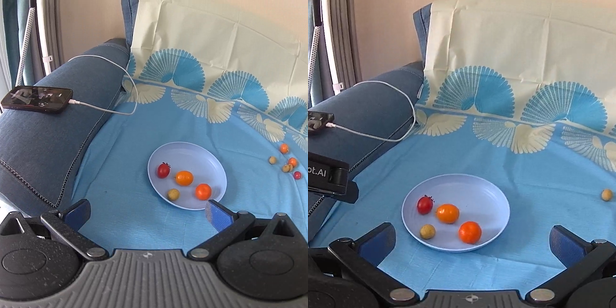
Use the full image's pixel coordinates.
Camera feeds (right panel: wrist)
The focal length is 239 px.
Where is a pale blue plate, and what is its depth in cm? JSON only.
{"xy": [491, 195], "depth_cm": 46.1}
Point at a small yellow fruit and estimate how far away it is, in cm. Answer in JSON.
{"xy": [428, 231], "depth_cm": 37.3}
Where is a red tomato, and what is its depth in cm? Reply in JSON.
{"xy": [424, 205], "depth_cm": 41.9}
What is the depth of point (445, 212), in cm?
40.1
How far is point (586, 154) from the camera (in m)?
0.593
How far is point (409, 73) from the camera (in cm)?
73.3
